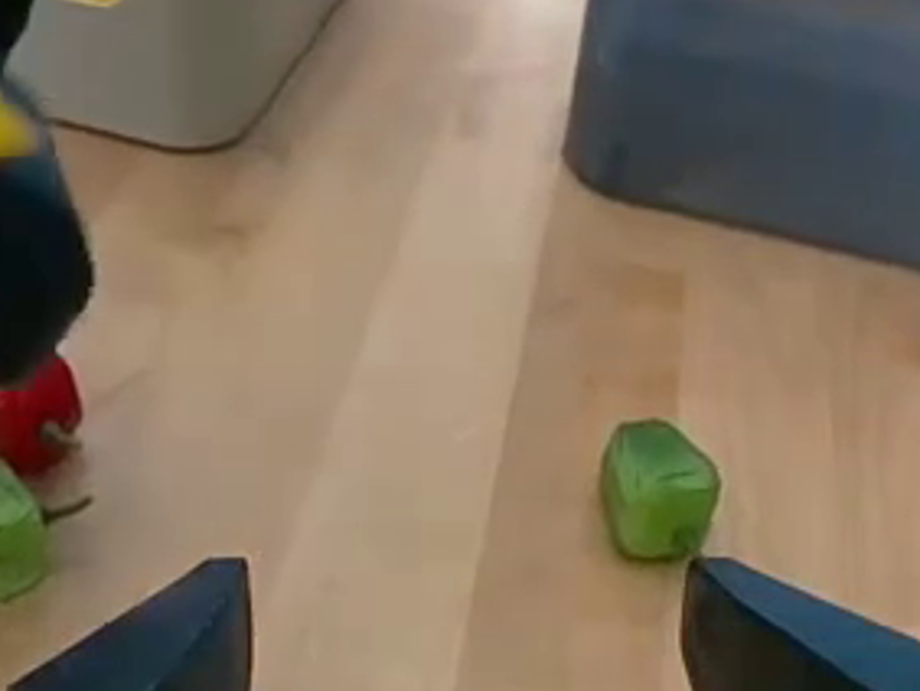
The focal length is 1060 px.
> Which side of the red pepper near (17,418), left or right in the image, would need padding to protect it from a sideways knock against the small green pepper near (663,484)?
right
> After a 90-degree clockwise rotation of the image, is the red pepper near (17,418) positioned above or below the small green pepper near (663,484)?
above
